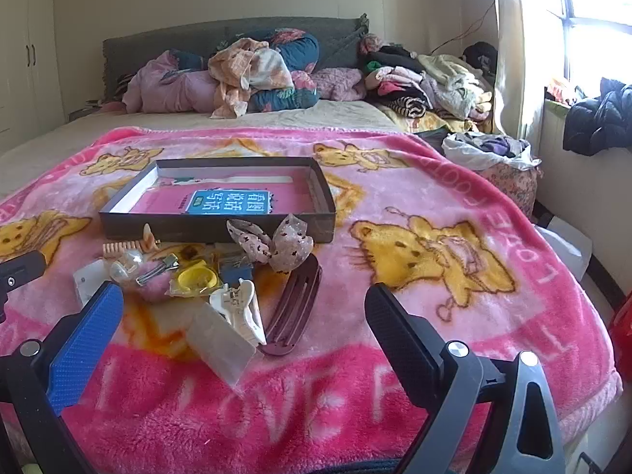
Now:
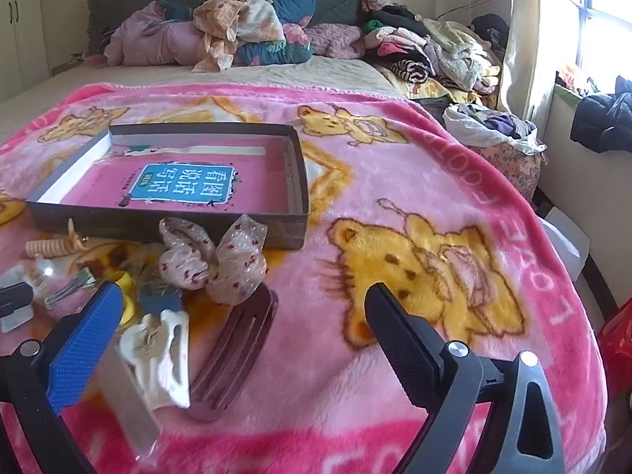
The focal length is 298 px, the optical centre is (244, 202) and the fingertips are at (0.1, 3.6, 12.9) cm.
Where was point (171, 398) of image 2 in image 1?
[255, 334]
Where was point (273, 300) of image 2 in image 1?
[318, 268]
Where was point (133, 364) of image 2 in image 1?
[223, 313]
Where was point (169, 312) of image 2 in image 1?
[243, 279]
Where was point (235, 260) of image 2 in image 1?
[290, 240]
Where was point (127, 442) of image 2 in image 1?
[219, 378]
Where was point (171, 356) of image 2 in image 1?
[249, 308]
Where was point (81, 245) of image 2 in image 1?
[155, 246]
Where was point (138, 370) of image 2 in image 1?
[227, 316]
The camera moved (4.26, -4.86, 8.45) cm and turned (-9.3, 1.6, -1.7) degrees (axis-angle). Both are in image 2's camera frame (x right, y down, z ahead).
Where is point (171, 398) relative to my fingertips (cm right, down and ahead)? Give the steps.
Match in image 1: (255, 334)
Lens distortion: too large to triangulate
Depth ≈ 14.4 cm
Right of the camera ≈ -4.3 cm
Down from the camera ≈ 11.6 cm
From the fingertips = (right, down, depth) - fingertips = (-4.3, 11.6, 14.4) - (0.1, 3.6, 12.9) = (-4.4, 8.0, 1.5) cm
Between the fingers? no
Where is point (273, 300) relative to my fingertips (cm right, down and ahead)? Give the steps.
Match in image 1: (318, 268)
Lens distortion: small
Corrected for the turn = (318, 268) rotated by (9.3, -1.6, 1.7) degrees = (306, 220)
Disparity in y = 220 - 300 = -80 px
Pixels from centre = 220 - 202 = 18 px
Depth = (focal length * move down - pixels from centre * move ahead) / disparity = (298 * (-4.86) - 18 * 8.45) / (-80) = (-1448.28 - 152.1) / (-80) = -1600.38 / (-80) = 20.0 cm
Right of the camera ≈ 2.0 cm
Down from the camera ≈ 6.9 cm
From the fingertips = (right, down, depth) - fingertips = (2.0, 6.9, 20.0) - (0.1, 3.6, 12.9) = (1.9, 3.3, 7.1) cm
Between the fingers? no
